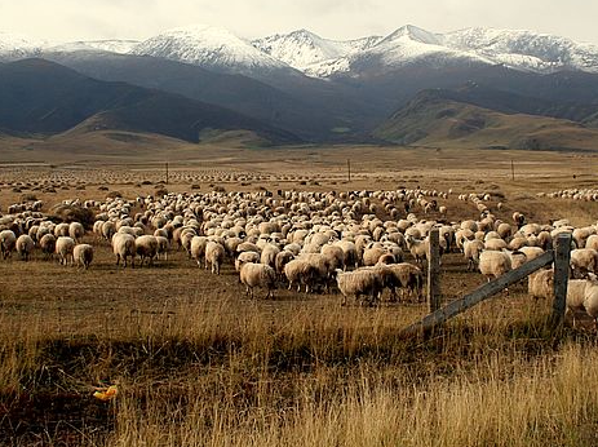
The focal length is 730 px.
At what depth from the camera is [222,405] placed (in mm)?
8243

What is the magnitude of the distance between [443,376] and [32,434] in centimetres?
484

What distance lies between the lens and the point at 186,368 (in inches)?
377

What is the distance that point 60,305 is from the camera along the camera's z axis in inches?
593

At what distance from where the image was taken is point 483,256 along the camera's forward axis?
19067 mm

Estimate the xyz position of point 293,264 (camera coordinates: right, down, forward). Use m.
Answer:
(-0.14, 1.03, 18.41)

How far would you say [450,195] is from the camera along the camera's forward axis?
2074 inches

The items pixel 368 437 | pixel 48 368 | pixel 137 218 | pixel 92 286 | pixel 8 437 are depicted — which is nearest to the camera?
pixel 368 437

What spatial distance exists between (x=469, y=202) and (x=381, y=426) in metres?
40.5

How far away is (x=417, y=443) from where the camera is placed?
6.09 metres

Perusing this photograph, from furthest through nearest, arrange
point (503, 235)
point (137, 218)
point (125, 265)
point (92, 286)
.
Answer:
point (137, 218)
point (503, 235)
point (125, 265)
point (92, 286)

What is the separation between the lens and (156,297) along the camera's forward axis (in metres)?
16.8

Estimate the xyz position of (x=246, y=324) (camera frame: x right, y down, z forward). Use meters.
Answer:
(-0.79, 1.50, 10.83)

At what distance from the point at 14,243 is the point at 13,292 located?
10122 millimetres

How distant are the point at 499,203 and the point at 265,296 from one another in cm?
2990

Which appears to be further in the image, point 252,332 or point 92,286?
point 92,286

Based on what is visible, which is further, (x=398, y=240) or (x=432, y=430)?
(x=398, y=240)

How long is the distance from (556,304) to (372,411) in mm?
5463

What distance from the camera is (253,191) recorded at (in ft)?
202

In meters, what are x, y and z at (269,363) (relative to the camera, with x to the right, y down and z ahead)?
(-0.40, 1.87, 9.77)

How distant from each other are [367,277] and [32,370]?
8.60m

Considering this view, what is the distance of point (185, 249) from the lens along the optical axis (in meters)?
27.3

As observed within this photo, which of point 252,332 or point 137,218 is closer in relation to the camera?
point 252,332
